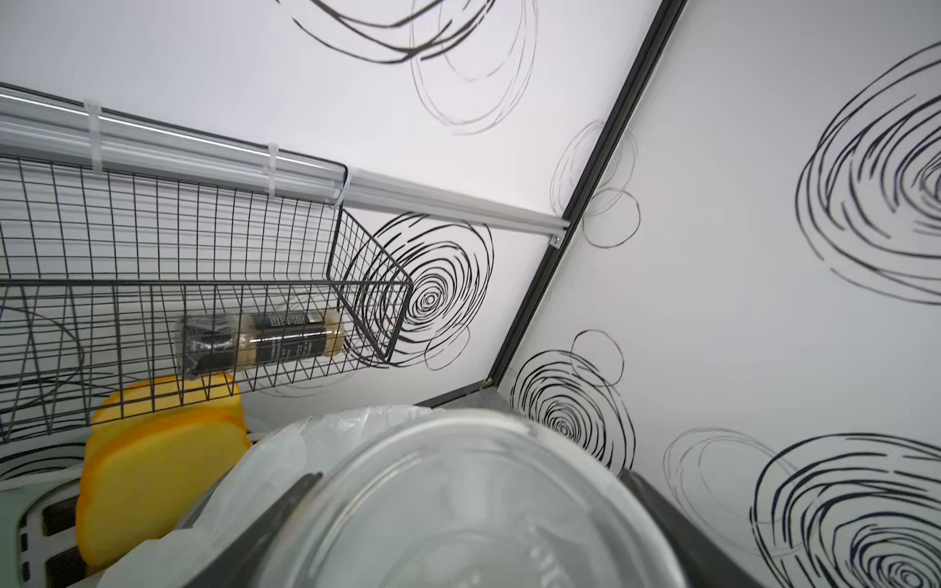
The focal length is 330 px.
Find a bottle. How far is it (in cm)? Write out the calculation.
Position in the image: (250, 339)
Edges: (259, 313), (264, 364)
Size in the image = √((264 − 259)² + (364 − 313)²) = 51 px
Actual size ≈ 3.6 cm
Distance = focal length × actual size ÷ size in the image = 330 × 3.6 ÷ 51 = 23.3 cm
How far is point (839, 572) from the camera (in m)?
0.478
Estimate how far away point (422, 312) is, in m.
0.607
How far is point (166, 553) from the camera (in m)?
0.155
